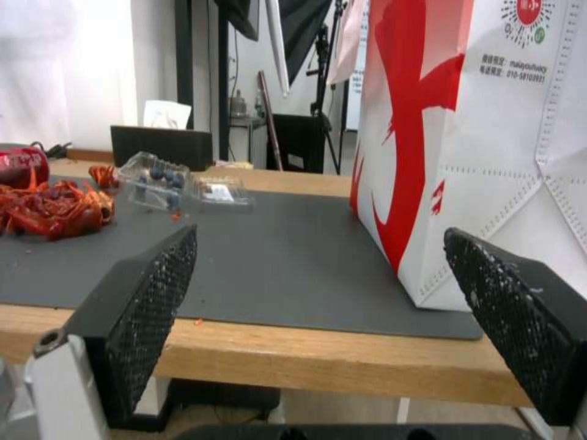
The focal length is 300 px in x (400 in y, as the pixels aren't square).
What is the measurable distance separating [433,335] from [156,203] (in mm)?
398

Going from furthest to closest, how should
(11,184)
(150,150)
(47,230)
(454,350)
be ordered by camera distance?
(150,150) → (11,184) → (47,230) → (454,350)

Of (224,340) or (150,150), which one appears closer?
(224,340)

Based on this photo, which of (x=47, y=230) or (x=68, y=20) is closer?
(x=47, y=230)

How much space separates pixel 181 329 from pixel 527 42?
30.8cm

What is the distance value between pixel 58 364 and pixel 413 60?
0.29 m

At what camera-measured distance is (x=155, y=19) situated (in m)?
0.90

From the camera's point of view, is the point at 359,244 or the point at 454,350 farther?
the point at 359,244

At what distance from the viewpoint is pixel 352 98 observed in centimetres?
247.0

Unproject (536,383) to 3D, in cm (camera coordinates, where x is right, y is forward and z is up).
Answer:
(6.4, 7.7, -3.2)

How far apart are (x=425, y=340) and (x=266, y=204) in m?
0.36

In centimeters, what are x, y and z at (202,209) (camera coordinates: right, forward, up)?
(-14.5, 46.9, 1.2)

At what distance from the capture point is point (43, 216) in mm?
354

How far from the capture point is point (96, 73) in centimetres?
77.2

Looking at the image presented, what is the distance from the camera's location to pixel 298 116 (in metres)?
2.67

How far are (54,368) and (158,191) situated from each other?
16.58 inches

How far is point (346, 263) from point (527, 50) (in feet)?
0.69

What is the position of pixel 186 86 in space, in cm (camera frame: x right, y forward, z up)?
(-34.7, 95.1, 32.3)

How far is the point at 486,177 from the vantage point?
0.24m

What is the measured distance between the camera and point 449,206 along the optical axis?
237 millimetres

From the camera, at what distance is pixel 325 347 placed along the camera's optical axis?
0.21 meters

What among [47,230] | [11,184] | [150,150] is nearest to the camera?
[47,230]

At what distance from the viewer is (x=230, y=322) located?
231 mm
